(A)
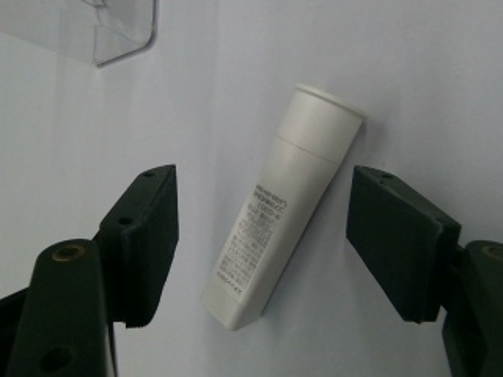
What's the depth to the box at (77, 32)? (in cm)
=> 17 cm
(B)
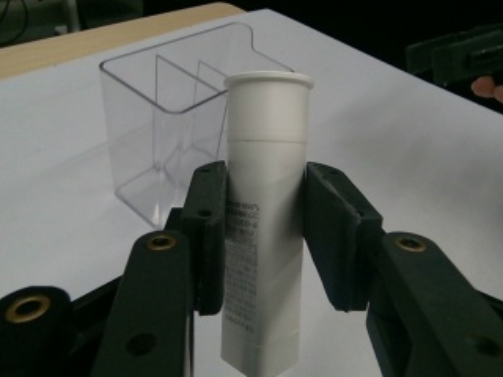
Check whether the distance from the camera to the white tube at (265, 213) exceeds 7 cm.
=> yes
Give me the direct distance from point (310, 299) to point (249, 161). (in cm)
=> 16 cm
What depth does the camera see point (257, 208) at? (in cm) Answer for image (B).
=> 9 cm
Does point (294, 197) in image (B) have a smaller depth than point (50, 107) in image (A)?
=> yes
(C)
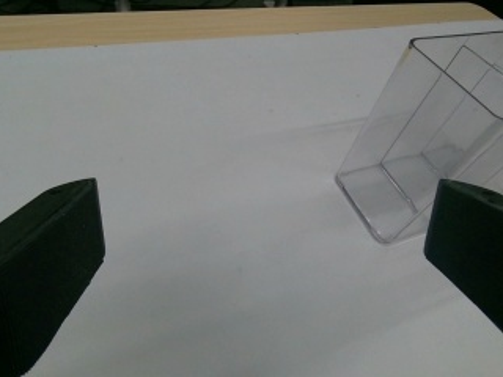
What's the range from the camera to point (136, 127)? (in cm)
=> 24 cm
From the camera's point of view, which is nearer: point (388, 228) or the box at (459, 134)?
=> the box at (459, 134)
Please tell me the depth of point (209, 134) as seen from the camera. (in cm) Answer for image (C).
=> 25 cm
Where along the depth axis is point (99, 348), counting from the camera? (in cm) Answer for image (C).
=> 15 cm
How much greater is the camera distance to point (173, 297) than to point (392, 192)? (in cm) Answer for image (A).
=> 8 cm
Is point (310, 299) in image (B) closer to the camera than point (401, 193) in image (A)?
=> no
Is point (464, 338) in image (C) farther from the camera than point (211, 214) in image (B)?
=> yes
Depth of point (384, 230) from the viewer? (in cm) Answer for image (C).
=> 21 cm
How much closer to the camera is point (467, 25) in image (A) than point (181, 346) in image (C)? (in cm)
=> 5 cm
